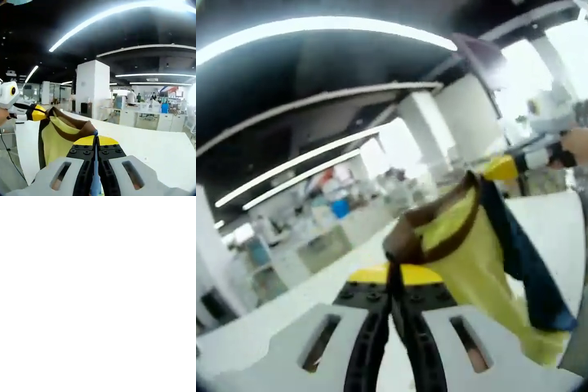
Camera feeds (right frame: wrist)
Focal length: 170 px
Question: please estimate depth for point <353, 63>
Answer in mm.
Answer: It's about 2122 millimetres away.

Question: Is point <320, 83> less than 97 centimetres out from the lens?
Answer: No.

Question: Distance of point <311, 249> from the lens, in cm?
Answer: 423 centimetres, roughly.

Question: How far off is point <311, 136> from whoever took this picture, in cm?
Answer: 380 centimetres.

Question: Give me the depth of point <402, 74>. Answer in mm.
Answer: About 3100 millimetres.

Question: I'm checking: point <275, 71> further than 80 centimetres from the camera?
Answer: Yes.

